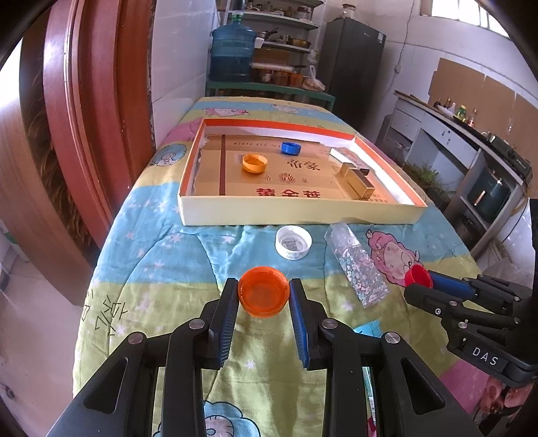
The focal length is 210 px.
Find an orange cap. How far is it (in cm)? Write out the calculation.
Location: (264, 296)
Edge pixels: (264, 266), (264, 318)
Size in pixels = 318 - 266 = 52 px
Real size ≈ 3.1 cm
Distance from the camera = focal length × real size / size in pixels = 210 × 3.1 / 52 = 12.5 cm
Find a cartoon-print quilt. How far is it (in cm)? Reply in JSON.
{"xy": [161, 255], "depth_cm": 15.4}
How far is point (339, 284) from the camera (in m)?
0.16
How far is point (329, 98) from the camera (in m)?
1.09
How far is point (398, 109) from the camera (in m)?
1.18
